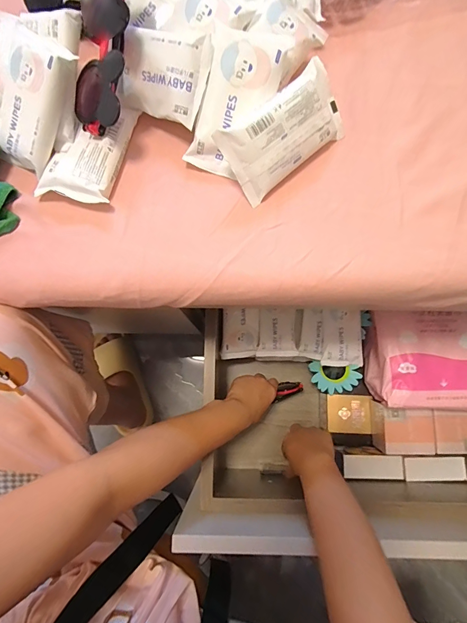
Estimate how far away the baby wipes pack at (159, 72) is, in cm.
29.3
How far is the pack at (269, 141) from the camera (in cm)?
28.8
